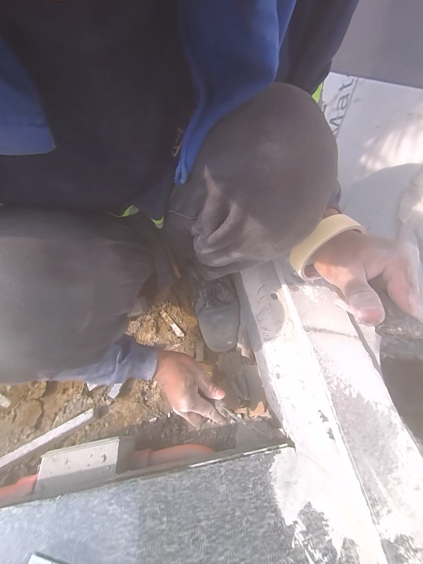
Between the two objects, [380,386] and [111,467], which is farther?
[111,467]

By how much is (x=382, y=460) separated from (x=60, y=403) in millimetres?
562

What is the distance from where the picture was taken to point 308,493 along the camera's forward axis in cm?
22.1

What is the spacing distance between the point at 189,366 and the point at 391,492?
0.861 feet

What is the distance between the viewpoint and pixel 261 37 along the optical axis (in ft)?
0.30

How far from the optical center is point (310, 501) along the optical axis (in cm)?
21.7

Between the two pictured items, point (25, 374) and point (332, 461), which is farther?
point (332, 461)

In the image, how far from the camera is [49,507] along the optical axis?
22.3 centimetres

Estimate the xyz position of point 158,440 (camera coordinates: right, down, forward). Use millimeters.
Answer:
(-101, 301, 375)

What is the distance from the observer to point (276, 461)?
0.24 m

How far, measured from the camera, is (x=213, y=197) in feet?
0.48

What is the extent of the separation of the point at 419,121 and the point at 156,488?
79.6cm

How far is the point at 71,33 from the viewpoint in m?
0.11

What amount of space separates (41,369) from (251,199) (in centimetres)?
18.9

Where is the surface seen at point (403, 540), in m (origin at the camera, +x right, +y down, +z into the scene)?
(0.178, 0.240, 0.183)

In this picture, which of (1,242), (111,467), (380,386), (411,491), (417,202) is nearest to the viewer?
(1,242)

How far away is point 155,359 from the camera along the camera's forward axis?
0.31m

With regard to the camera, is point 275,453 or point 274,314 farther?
point 274,314

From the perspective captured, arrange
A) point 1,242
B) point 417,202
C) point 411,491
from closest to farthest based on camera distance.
point 1,242, point 411,491, point 417,202

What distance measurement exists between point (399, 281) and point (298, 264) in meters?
0.09

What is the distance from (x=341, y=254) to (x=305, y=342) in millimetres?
160

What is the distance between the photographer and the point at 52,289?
0.435 ft

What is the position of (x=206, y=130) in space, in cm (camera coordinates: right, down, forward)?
(-0.4, -10.4, 13.5)
